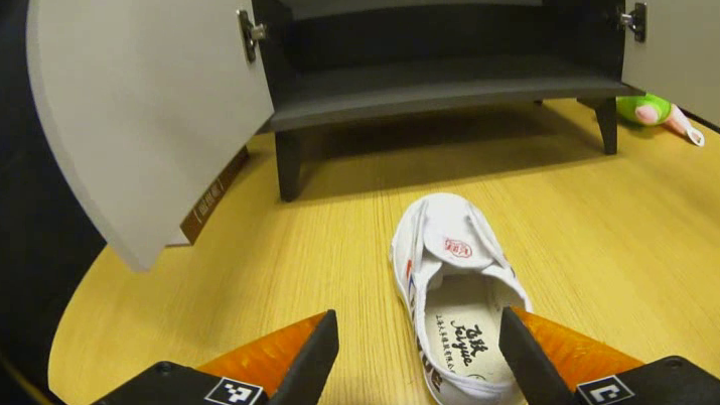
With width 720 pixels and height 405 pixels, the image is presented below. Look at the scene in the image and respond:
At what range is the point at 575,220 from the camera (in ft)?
0.887

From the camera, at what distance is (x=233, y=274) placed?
0.310 metres

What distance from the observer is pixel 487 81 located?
1.079ft

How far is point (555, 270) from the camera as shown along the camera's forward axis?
0.229 metres

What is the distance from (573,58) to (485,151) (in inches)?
10.03

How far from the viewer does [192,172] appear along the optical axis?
0.644 feet

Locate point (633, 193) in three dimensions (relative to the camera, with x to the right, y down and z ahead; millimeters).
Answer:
(313, -5, 273)

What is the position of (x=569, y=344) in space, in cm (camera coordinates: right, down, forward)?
(7.7, 6.6, 9.5)

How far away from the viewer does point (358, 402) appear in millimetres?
183

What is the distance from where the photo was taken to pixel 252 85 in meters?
0.294

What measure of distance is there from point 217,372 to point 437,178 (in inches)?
13.58

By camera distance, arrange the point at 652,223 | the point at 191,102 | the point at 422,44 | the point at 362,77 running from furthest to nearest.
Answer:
the point at 422,44, the point at 362,77, the point at 652,223, the point at 191,102

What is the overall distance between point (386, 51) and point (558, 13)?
1.059 ft

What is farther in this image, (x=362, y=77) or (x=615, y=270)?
(x=362, y=77)

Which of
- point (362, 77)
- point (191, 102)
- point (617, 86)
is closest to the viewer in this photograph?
point (191, 102)

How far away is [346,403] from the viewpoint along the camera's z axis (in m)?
0.183

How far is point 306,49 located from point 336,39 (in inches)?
2.26

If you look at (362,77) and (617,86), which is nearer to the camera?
(617,86)

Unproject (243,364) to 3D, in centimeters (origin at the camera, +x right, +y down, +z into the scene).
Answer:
(-4.8, 7.0, 10.4)

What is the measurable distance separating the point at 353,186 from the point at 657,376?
381 millimetres

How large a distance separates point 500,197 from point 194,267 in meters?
0.356

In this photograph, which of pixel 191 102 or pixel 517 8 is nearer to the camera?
pixel 191 102

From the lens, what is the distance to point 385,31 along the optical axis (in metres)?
0.483
